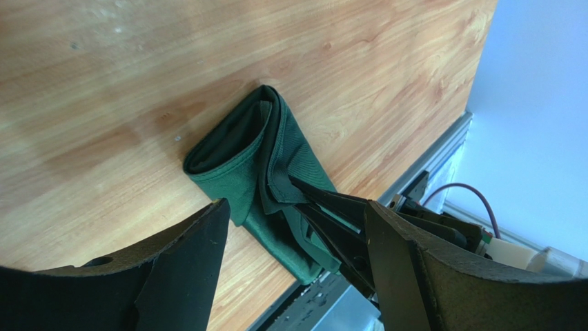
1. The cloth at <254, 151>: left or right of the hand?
Left
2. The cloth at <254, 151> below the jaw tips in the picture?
No
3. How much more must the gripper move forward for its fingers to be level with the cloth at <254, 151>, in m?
0.048 m
